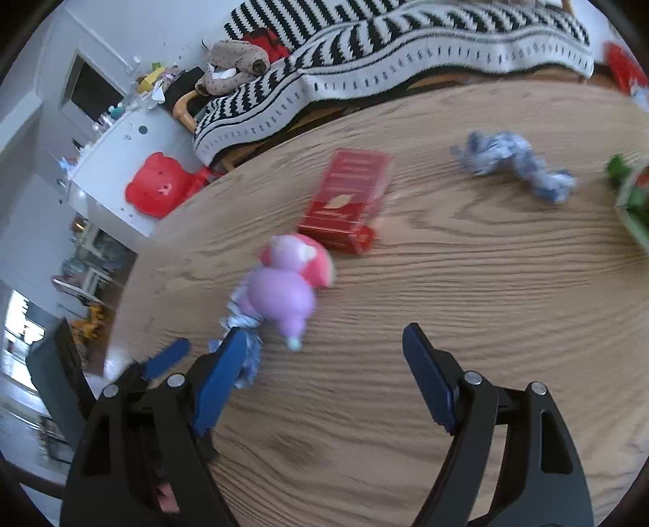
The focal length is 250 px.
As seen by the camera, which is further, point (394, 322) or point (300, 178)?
point (300, 178)

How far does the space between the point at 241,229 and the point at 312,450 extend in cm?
25.3

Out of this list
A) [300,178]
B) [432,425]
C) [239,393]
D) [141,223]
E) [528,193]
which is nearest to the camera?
[432,425]

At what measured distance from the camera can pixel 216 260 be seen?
0.29 meters

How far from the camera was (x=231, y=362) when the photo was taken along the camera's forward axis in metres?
0.09

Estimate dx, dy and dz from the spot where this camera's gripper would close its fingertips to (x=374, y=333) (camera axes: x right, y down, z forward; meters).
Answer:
(0.030, 0.008, 0.024)

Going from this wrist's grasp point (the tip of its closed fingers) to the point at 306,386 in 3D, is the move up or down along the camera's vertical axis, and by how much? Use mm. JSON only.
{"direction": "down", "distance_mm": 48}

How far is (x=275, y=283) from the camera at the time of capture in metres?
0.16

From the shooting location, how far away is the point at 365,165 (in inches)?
7.62

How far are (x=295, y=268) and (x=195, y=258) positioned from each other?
0.24 m

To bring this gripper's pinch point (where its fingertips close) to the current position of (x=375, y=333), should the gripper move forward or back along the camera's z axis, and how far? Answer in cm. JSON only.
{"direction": "forward", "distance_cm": 2.4}

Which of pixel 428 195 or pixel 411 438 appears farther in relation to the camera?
pixel 428 195

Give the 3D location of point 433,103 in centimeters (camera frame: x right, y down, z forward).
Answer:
(13.1, -19.7, 23.4)

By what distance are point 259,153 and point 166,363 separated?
92.2cm

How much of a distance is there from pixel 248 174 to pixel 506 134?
35.3cm

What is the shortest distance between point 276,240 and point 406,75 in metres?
0.71

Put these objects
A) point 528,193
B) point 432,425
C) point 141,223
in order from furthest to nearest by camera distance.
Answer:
point 141,223, point 528,193, point 432,425

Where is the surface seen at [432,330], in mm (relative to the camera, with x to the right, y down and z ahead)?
(64, 39, 136)

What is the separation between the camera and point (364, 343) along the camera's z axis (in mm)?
154

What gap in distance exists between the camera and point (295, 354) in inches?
6.90

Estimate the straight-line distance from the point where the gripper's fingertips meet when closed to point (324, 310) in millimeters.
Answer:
52

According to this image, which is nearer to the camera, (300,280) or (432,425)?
(432,425)

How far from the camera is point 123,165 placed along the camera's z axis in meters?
0.94

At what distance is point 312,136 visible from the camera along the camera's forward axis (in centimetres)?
32.2

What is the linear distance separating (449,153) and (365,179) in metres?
0.09

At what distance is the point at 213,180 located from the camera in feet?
3.48

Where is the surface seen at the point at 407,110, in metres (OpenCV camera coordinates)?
(0.100, -0.188, 0.249)
